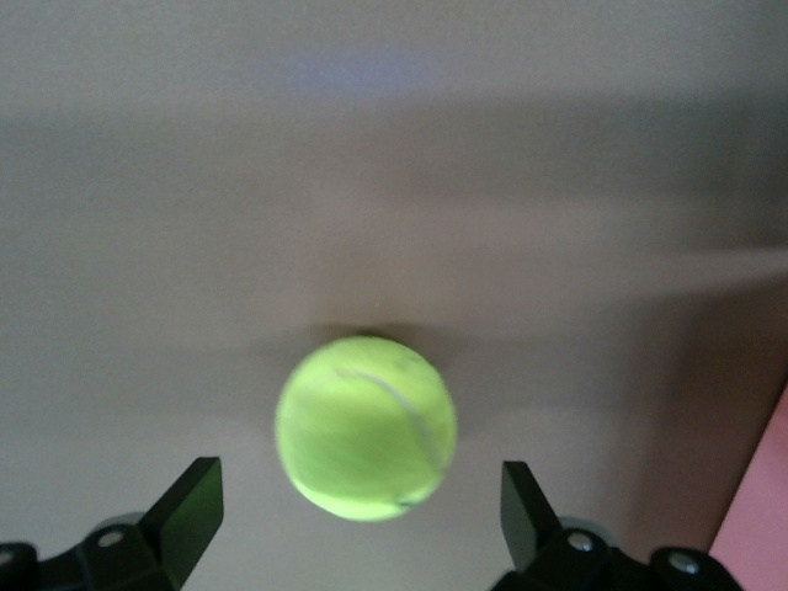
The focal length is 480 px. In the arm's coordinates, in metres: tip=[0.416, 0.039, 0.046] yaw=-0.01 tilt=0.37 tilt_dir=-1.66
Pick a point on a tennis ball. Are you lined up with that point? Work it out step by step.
Tennis ball: pixel (365, 427)
Spot straight below the gripper: (366, 463)
Error right in the picture ~ 0.000 m
Error up in the picture ~ 0.010 m
Picture right, in the arm's axes = (cos(yaw), sin(yaw)) = (cos(-0.01), sin(-0.01)) = (1.000, -0.010)
Picture up, in the arm's axes = (-sin(yaw), cos(yaw)) = (0.010, 1.000)
Move = error right * picture right + error up * picture up = 0.000 * (1.000, -0.010) + 0.010 * (0.010, 1.000) = (0.000, 0.010) m
Goal = tip + move = (0.416, 0.039) + (0.000, 0.010) = (0.416, 0.049) m
Length of the move = sqrt(0.000**2 + 0.010**2) = 0.010 m
Lined up (within 0.02 m)? 0.010 < 0.02, so yes
